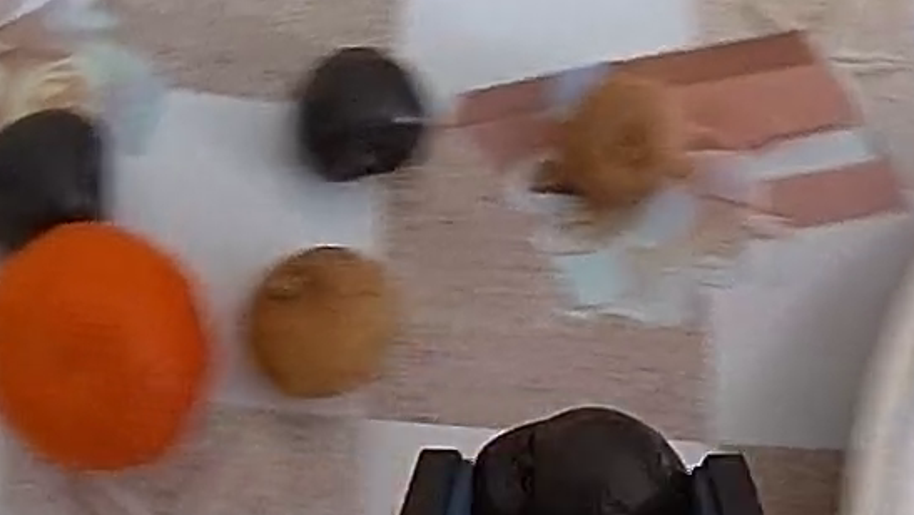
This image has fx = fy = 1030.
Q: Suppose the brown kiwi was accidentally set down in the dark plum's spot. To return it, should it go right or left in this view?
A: left
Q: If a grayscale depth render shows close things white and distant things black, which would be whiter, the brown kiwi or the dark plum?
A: the dark plum
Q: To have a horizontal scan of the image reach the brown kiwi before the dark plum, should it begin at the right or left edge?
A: left
